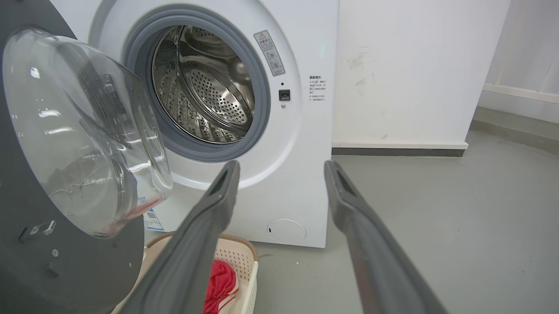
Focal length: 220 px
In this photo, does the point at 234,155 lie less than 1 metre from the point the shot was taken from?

Yep

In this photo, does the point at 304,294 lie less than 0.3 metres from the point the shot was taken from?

Nope

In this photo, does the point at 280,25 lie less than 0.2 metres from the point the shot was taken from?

Nope

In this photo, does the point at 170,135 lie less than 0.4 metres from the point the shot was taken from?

Nope

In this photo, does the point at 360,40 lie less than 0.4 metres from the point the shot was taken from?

Nope

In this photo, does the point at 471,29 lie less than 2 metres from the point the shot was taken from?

Yep

